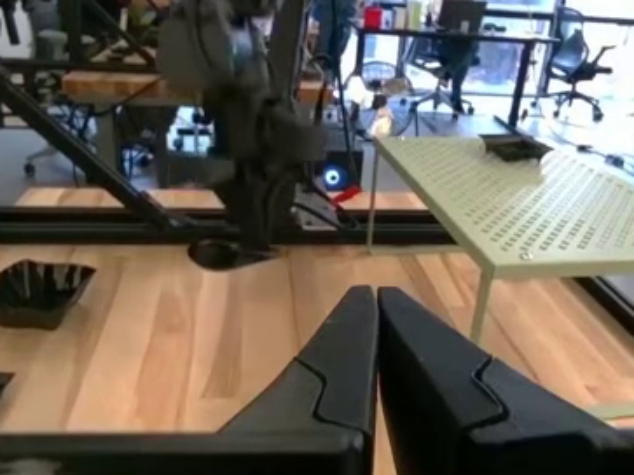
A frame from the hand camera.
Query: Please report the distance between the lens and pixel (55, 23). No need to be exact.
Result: 200 centimetres.
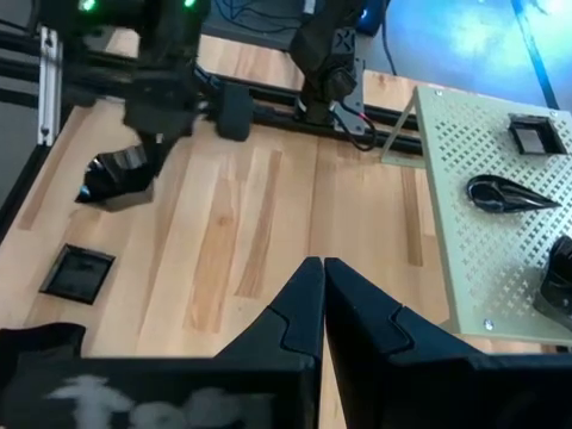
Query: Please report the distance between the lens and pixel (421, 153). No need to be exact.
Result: 63 centimetres.
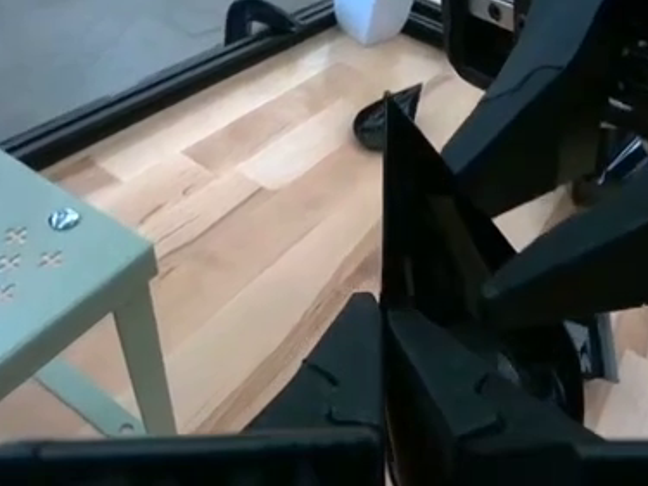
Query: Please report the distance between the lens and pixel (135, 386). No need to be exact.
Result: 21 centimetres.
